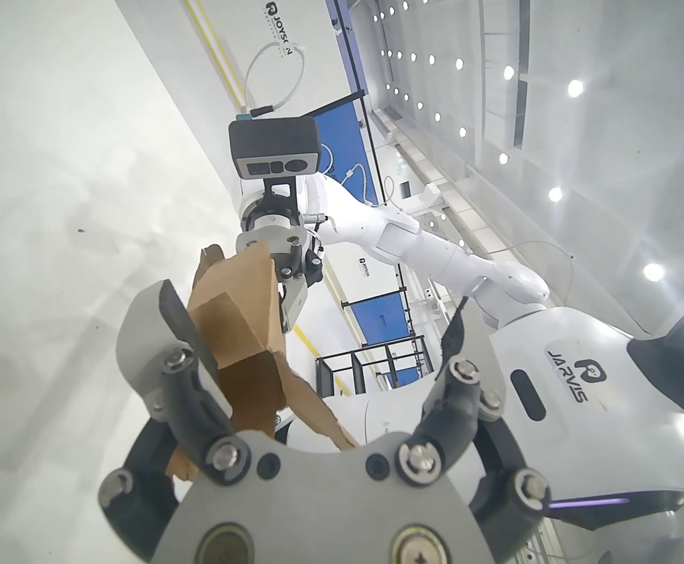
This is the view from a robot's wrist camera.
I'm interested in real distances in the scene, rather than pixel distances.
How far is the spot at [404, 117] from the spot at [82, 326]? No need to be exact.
Close to 7.8 meters.
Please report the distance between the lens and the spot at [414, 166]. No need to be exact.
It's roughly 6.2 meters from the lens.
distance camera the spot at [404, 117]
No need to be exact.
I'd estimate 6.3 meters.
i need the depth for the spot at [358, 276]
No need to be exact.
Approximately 3.9 meters.
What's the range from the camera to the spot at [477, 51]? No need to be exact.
About 4.0 meters.
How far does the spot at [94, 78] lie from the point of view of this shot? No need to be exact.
The camera is 0.3 meters from the spot at [94, 78].
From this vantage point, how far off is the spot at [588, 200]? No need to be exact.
I'd say 3.2 meters.
